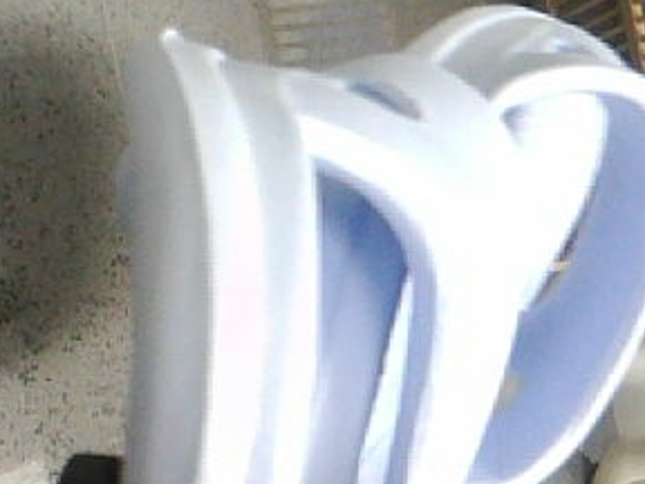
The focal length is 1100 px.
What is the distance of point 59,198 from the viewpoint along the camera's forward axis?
39.7 centimetres

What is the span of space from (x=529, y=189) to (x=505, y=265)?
2.5cm

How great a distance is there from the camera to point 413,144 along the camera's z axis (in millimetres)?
138

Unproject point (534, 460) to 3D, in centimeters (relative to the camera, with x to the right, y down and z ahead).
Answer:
(4.5, 4.7, 24.4)

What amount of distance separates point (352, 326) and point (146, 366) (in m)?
0.069

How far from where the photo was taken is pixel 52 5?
0.421 meters

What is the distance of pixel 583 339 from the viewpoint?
0.255m

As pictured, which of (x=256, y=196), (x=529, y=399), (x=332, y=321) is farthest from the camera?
(x=529, y=399)

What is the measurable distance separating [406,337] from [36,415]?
0.229 metres

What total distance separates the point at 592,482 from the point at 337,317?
1.285 meters

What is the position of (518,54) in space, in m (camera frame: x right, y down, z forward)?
(0.033, -0.032, 0.196)

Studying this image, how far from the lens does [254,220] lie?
0.332ft

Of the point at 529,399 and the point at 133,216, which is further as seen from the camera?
the point at 529,399

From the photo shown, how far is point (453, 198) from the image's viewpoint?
5.49 inches

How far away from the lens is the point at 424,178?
0.448ft

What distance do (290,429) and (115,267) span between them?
336 millimetres

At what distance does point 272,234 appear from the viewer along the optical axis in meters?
0.102

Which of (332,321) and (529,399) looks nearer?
(332,321)

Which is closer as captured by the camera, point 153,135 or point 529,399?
point 153,135

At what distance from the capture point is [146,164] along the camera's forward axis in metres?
0.107

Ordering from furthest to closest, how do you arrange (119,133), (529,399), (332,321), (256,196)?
1. (119,133)
2. (529,399)
3. (332,321)
4. (256,196)

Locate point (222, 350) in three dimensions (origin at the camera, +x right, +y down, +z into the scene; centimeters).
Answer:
(-0.9, 0.9, 9.5)
